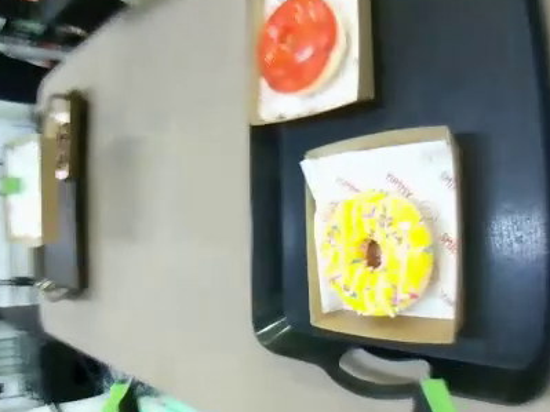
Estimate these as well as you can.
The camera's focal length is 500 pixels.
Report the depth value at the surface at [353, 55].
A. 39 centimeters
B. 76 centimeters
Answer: A. 39 centimeters
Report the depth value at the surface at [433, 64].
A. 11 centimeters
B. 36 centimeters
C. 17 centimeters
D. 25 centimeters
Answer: B. 36 centimeters
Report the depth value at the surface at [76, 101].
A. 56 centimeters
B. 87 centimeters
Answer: B. 87 centimeters
